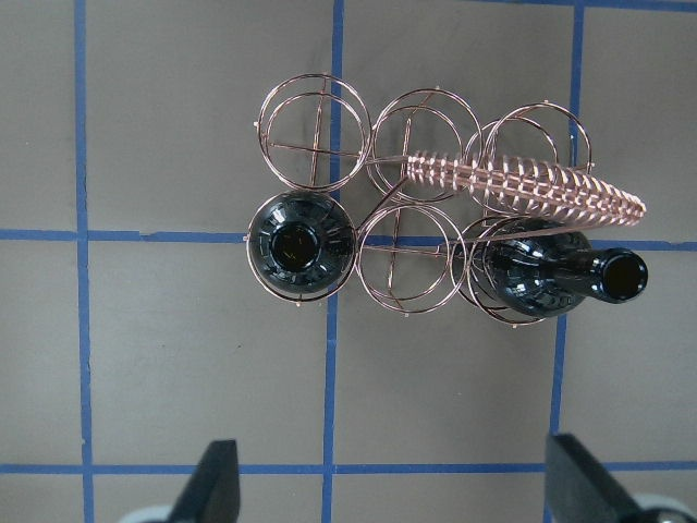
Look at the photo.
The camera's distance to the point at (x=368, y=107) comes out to 49.4 cm.
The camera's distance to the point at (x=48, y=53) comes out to 47.2 cm.
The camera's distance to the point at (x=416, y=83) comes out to 49.4 cm.
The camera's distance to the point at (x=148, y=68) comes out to 47.9 cm.
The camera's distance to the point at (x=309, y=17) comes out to 48.3 cm.
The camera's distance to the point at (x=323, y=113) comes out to 49.2 cm.
